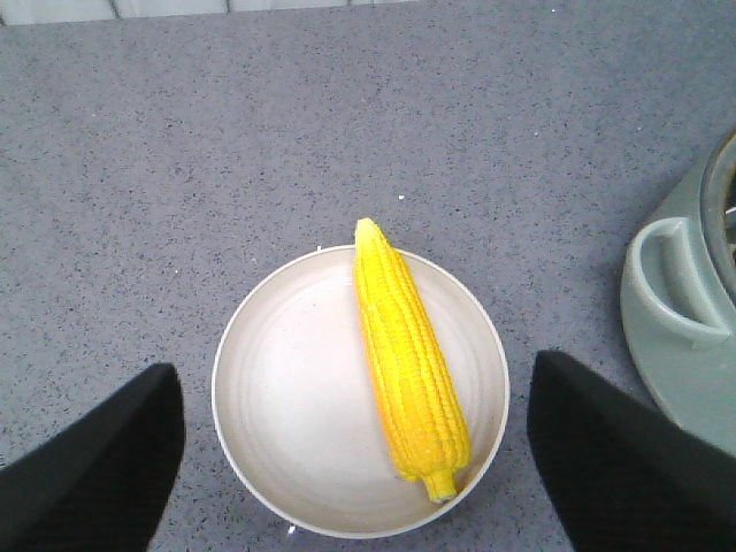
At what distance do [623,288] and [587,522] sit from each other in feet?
1.071

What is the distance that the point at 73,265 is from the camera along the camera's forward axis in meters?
0.464

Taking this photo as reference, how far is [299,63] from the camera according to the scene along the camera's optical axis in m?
0.577

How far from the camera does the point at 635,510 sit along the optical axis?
8.3 cm

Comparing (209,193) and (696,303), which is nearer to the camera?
(696,303)

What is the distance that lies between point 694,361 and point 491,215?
19.5 centimetres

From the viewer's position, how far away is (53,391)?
411 mm

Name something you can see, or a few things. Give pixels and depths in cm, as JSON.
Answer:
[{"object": "white plate", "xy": [277, 403], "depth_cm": 38.9}]

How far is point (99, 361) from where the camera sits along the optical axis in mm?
421

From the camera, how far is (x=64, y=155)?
0.524 meters

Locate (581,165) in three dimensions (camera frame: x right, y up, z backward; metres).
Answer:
(0.196, 0.076, -0.498)

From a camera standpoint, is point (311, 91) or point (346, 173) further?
point (311, 91)

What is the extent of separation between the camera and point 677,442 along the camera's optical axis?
83 millimetres

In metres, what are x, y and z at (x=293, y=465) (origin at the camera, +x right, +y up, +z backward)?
(-0.039, -0.136, -0.367)

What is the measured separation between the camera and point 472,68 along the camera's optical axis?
56.5cm

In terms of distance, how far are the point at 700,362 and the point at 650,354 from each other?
0.044 metres

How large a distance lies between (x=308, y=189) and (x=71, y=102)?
259mm
